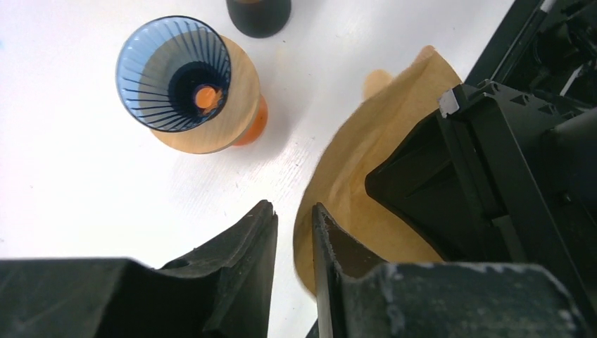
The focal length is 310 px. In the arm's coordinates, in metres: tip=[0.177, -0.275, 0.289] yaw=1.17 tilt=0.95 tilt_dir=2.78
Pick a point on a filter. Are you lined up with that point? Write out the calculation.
Filter: pixel (172, 67)
Going straight down, the gripper lands at: (314, 196)
Error right in the picture ~ -0.126 m
Error up in the picture ~ 0.124 m
Picture right, in the arm's axes = (cos(yaw), sin(yaw)) = (cos(1.17), sin(1.17)) = (0.390, 0.921)
Picture up, in the arm's axes = (-sin(yaw), cos(yaw)) = (-0.921, 0.390)
Move = error right * picture right + error up * picture up = -0.126 * (0.390, 0.921) + 0.124 * (-0.921, 0.390) = (-0.163, -0.068) m
Goal = tip + move = (0.177, -0.275) + (-0.163, -0.068) = (0.014, -0.343) m
Length of the move = sqrt((-0.163)**2 + (-0.068)**2) = 0.177 m
Lined up (within 0.02 m)? 0.177 >= 0.02, so no
